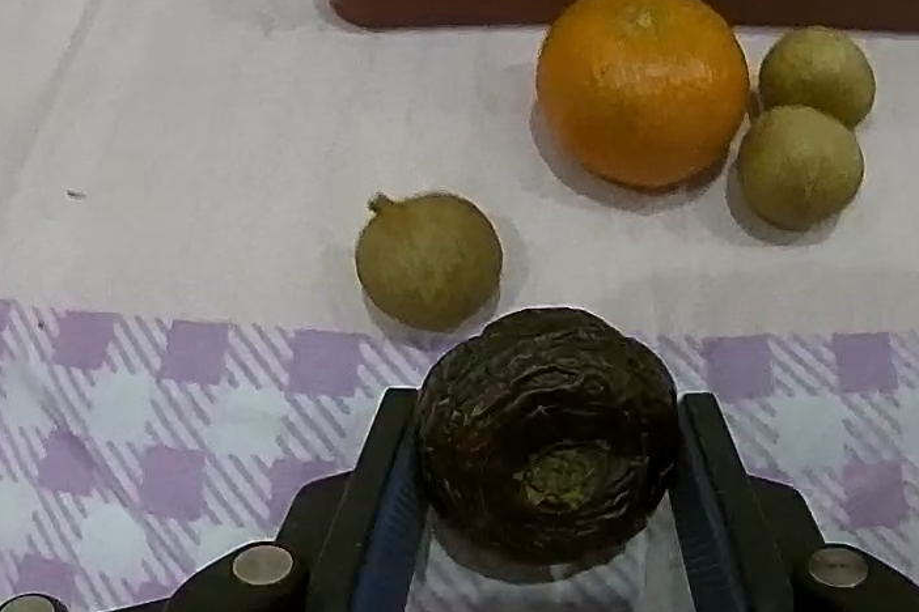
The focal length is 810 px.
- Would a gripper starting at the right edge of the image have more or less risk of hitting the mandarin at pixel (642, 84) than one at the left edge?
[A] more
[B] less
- A
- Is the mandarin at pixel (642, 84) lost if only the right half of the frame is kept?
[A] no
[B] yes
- A
